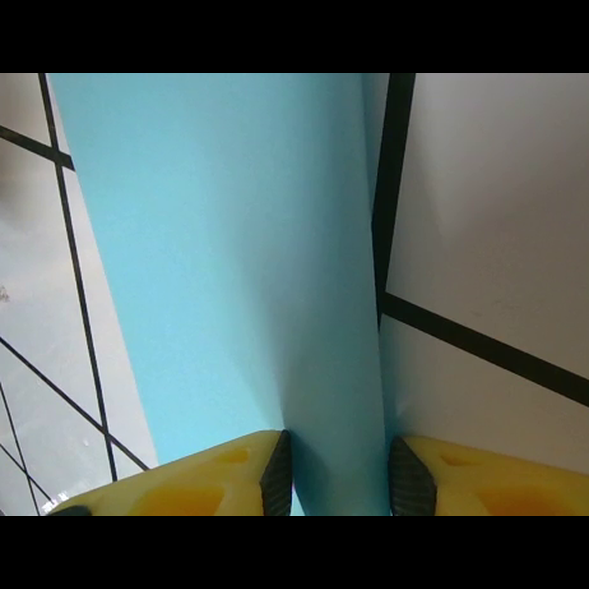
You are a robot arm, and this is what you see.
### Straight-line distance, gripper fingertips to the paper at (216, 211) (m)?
Around 0.052 m

